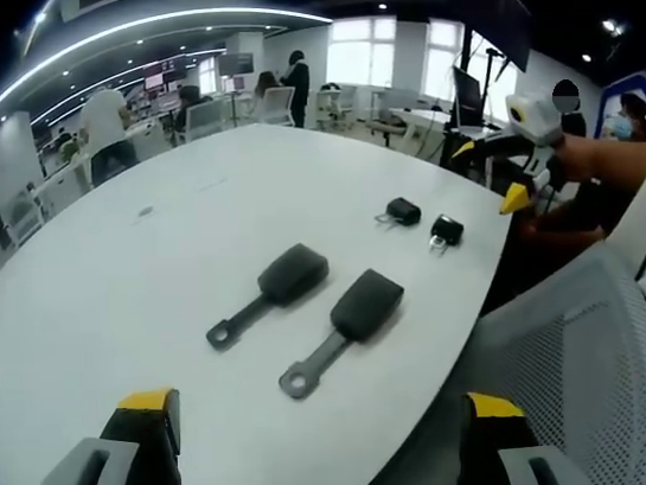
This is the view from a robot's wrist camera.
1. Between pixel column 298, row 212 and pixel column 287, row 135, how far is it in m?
I'd say 0.534 m.
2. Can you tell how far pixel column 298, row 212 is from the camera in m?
Depth: 0.412 m.
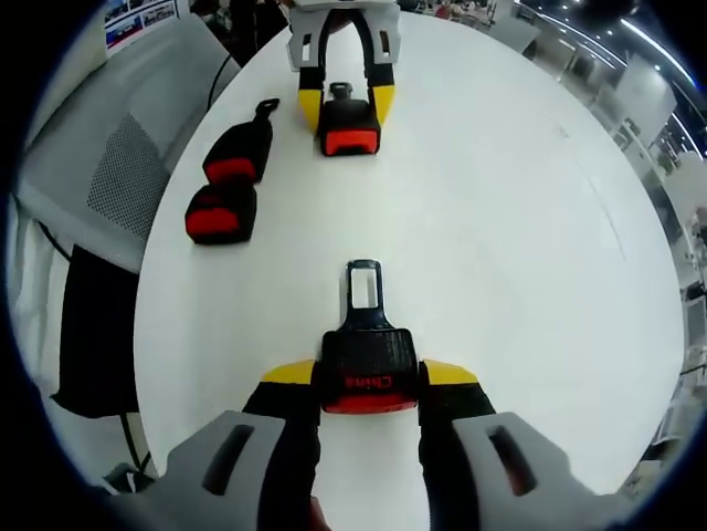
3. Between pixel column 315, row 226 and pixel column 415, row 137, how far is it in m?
I'd say 0.153 m.
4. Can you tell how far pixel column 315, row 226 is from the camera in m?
Depth: 0.169 m.
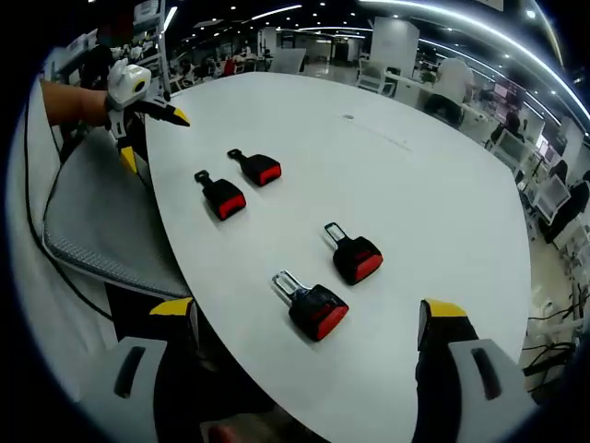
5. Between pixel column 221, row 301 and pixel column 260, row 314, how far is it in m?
I'd say 0.055 m.
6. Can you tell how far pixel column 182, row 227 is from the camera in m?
Depth: 0.316 m.
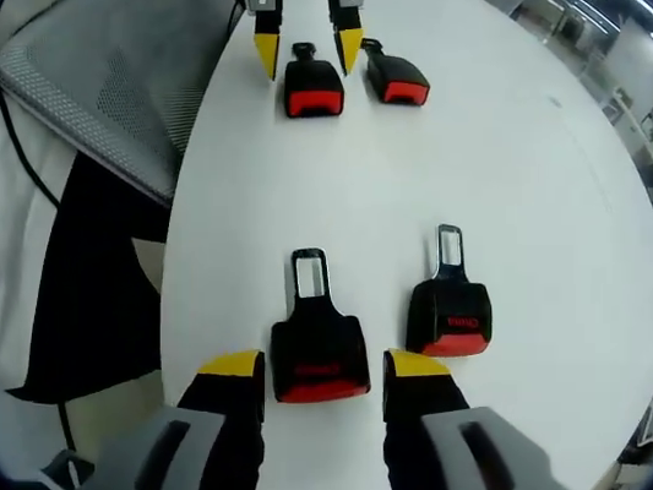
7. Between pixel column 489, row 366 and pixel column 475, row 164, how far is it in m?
I'd say 0.181 m.
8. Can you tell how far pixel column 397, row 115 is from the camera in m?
Depth: 0.228 m.
